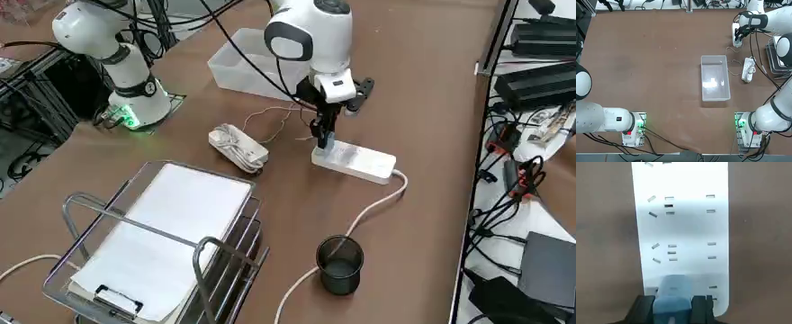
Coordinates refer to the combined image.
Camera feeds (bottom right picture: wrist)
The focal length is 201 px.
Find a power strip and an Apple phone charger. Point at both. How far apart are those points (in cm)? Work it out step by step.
Power strip: at (681, 209), depth ≈ 16.9 cm
Apple phone charger: at (672, 302), depth ≈ 12.9 cm
Difference in the image plane ≈ 6.7 cm
Depth difference = 16.9 − 12.9 = 4.0 cm
Total distance = √(difference in the image plane² + depth difference²) = √(6.7² + 4.0²) = 7.8 cm
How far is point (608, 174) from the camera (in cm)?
18.2
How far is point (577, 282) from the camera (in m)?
0.205
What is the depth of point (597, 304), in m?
0.210
